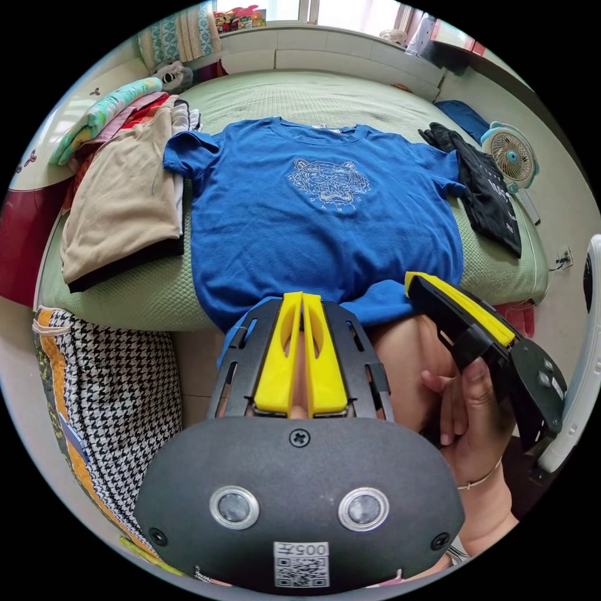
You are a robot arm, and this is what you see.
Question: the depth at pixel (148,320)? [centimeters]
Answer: 22.0

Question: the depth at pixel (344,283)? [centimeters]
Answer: 22.1

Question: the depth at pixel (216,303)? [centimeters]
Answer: 21.6

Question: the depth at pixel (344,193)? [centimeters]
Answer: 22.6

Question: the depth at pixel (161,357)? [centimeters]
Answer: 45.9

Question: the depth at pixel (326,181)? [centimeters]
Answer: 23.2

